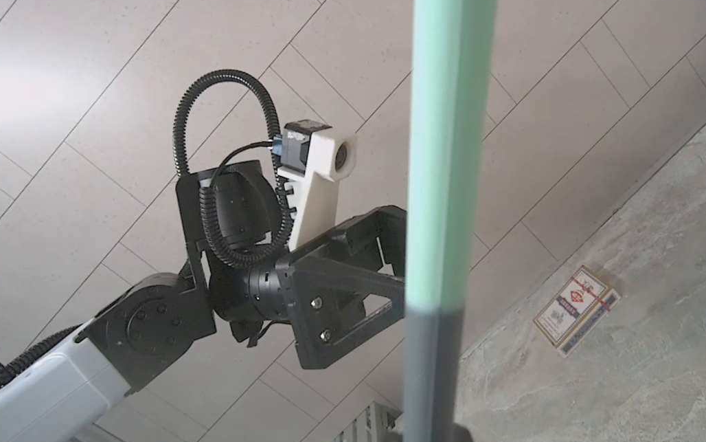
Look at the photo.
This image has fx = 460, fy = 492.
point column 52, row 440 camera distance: 0.38 metres.
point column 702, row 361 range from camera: 0.37 metres.
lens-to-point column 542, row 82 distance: 0.59 metres.
